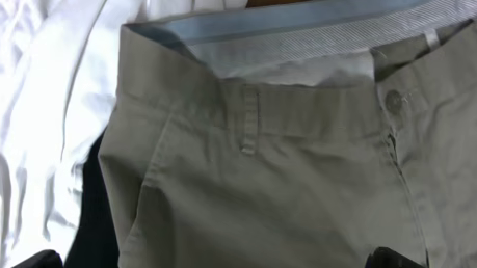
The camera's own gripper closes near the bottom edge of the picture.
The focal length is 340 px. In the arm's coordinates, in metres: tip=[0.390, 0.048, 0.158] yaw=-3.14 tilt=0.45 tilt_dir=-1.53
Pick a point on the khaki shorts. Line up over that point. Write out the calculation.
Khaki shorts: at (271, 178)
Spot straight below the gripper: (218, 194)
Gap right in the picture ≈ 0.039 m
Gap up in the picture ≈ 0.011 m
Picture right, in the arm's axes = (cos(yaw), sin(yaw)) = (cos(-3.14), sin(-3.14)) = (-1.000, -0.002)
Picture up, in the arm's axes = (-sin(yaw), cos(yaw)) = (0.002, -1.000)
Move = gap right × picture right + gap up × picture up = 0.039 × (-1.000, -0.002) + 0.011 × (0.002, -1.000) = (-0.039, -0.011) m
Goal = tip + move = (0.390, 0.048) + (-0.039, -0.011) = (0.351, 0.037) m
Distance to move = √((-0.039)² + (-0.011)²) = 0.041 m
Lined up to begin with (within 0.02 m)? 0.041 ≥ 0.02, so no
